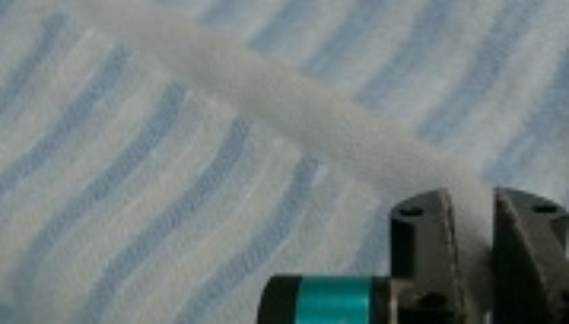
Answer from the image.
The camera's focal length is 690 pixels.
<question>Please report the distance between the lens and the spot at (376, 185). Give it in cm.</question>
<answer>Looks like 13.4cm.</answer>
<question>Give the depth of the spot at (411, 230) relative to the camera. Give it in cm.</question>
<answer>I'd say 9.0cm.</answer>
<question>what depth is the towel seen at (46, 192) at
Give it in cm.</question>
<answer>That's 16.5cm.</answer>
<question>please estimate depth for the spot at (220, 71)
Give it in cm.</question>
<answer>About 16.6cm.</answer>
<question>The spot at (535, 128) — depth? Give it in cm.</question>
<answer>Around 15.0cm.</answer>
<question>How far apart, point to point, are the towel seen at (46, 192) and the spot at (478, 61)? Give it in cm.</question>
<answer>It's about 10.4cm.</answer>
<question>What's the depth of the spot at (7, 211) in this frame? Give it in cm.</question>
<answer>It's roughly 16.4cm from the lens.</answer>
